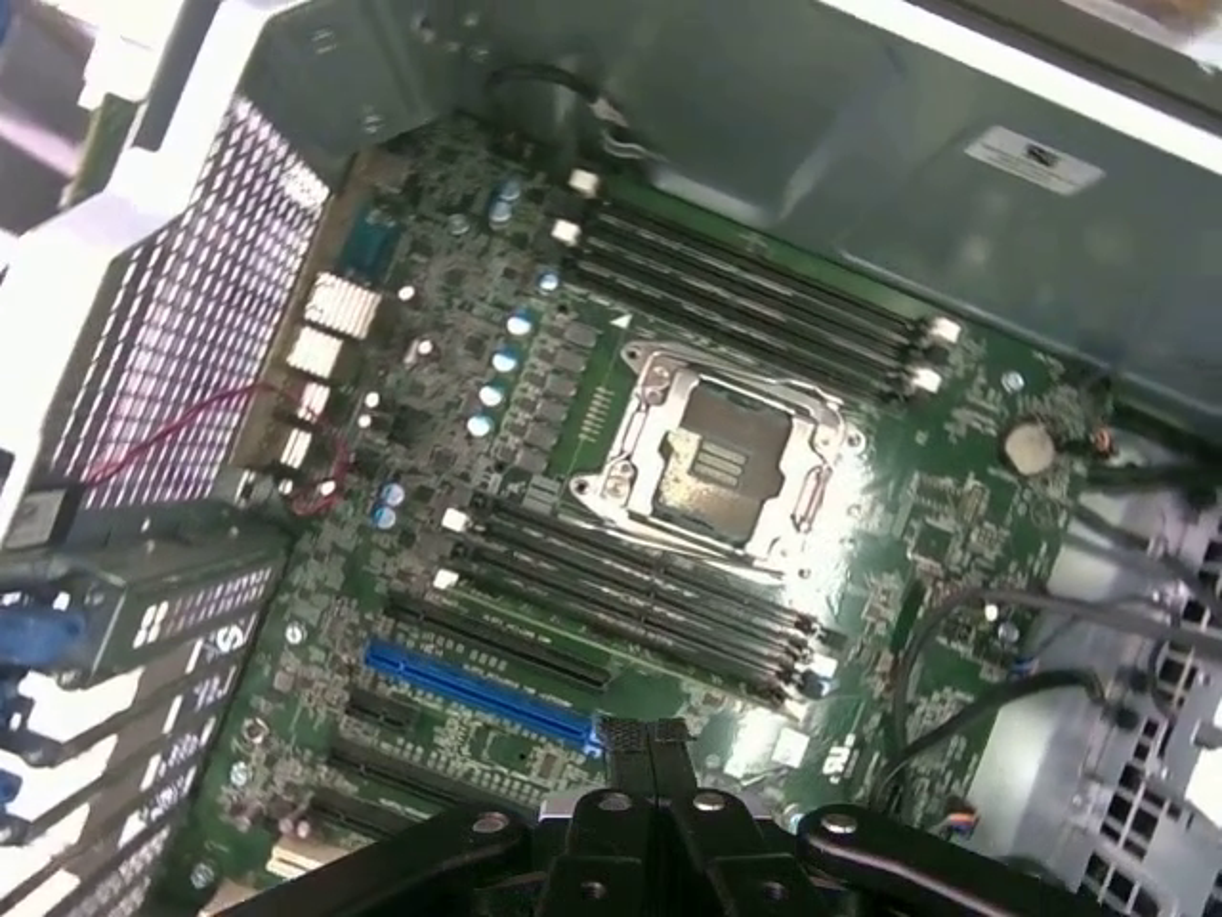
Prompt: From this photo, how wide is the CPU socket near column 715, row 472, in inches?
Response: 3.3 in.

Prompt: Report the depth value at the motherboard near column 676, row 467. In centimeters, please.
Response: 29.6 cm.

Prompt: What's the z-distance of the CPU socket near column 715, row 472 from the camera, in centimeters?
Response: 29.7 cm.

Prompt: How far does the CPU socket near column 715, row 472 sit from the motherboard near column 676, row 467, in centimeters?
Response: 1.5 cm.

